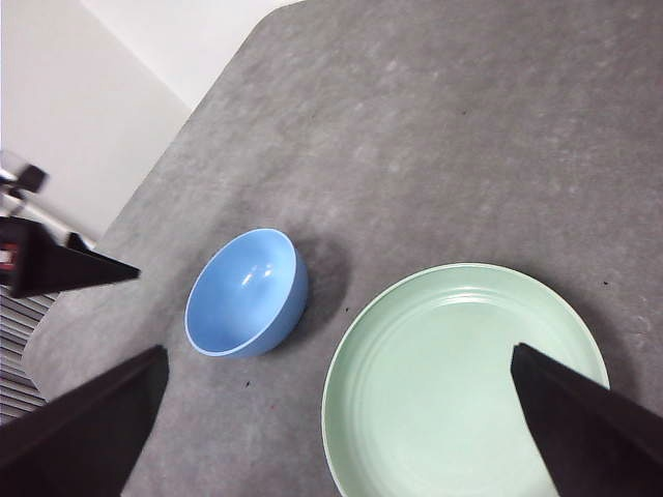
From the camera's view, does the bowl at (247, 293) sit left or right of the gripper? left
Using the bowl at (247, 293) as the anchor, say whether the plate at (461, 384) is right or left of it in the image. right
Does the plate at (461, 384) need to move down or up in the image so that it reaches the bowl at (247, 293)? up
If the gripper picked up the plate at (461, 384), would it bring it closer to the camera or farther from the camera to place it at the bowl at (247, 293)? farther
